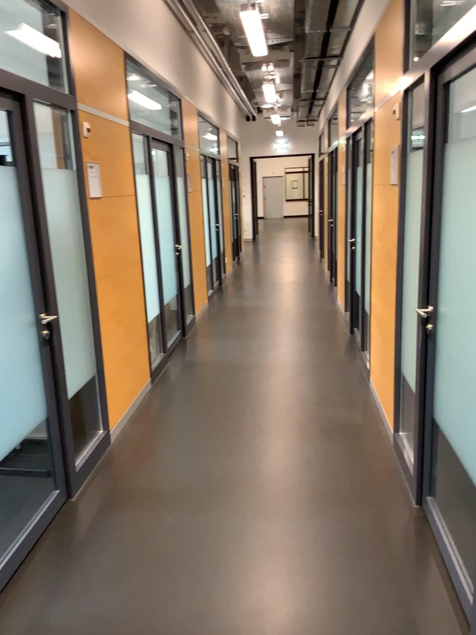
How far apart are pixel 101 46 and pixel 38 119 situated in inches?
50.3

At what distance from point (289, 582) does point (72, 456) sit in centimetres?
147

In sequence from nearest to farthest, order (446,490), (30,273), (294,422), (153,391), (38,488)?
1. (30,273)
2. (446,490)
3. (38,488)
4. (294,422)
5. (153,391)

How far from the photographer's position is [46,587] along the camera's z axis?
7.63 ft

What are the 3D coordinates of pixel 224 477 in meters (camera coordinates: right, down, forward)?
(-0.08, 0.90, 3.14)

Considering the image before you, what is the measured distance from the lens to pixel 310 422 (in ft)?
12.5

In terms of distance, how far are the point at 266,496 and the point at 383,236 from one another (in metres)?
1.64

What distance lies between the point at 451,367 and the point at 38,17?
317cm

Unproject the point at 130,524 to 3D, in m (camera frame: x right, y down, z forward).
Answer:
(-0.53, 1.01, 2.73)

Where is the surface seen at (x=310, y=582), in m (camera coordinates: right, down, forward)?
(0.30, 1.08, 2.29)

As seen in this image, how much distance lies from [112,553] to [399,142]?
2514 millimetres

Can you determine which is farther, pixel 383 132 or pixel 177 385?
pixel 177 385

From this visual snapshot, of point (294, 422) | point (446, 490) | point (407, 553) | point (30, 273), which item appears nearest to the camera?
point (407, 553)

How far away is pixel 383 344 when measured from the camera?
3.40 metres

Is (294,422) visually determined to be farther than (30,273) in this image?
Yes

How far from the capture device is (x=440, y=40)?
1958 millimetres

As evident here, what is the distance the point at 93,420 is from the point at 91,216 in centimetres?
128

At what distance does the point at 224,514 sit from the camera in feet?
9.15

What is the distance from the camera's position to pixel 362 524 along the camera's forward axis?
2661mm

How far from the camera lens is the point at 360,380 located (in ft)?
14.9

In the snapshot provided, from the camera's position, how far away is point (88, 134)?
3447 millimetres

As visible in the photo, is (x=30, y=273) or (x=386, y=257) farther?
(x=386, y=257)

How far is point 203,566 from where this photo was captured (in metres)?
2.40
